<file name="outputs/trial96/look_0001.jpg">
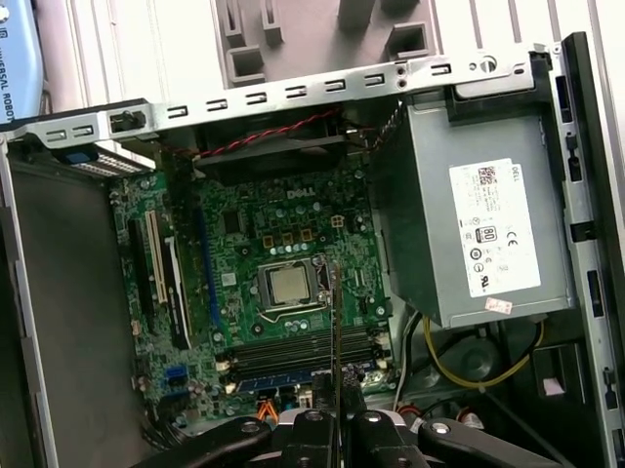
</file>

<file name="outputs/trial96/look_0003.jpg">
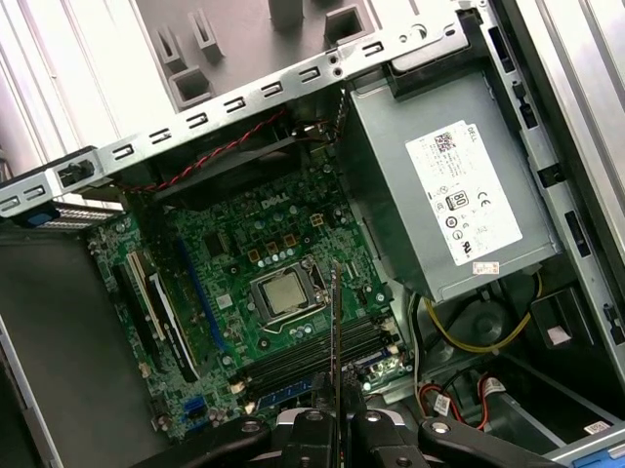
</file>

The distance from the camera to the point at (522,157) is 223 mm.
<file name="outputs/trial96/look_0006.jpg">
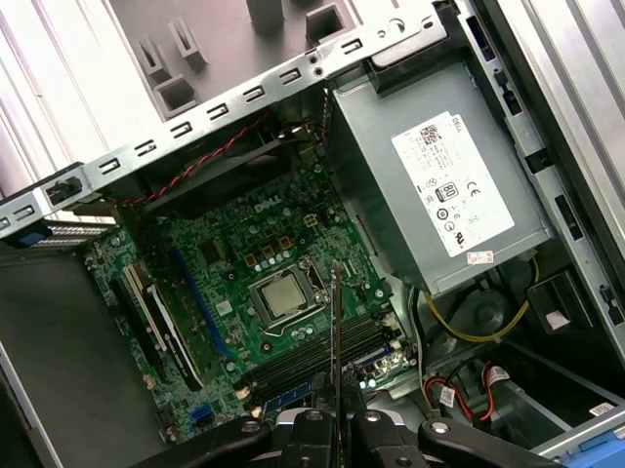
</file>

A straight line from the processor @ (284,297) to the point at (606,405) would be 245 mm long.
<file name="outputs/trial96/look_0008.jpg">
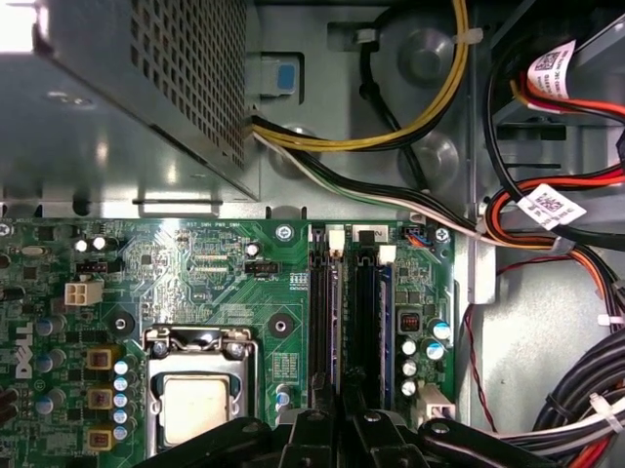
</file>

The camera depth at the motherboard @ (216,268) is 180 mm.
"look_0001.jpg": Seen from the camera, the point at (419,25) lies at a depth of 337 mm.
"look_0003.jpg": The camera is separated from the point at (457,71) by 220 mm.
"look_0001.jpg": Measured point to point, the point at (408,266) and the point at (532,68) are 149 mm apart.
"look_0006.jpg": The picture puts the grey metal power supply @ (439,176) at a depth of 224 mm.
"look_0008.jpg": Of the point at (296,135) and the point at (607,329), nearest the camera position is the point at (296,135).
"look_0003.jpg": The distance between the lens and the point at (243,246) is 366 mm.
